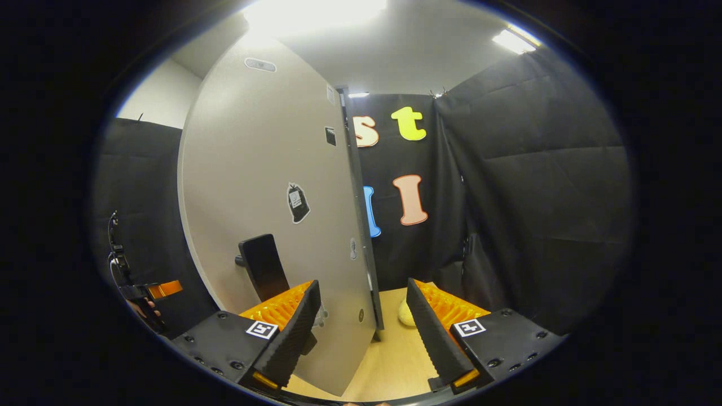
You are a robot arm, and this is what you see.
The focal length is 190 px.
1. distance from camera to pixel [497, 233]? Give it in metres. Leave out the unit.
0.712
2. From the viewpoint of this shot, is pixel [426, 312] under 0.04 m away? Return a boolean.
False
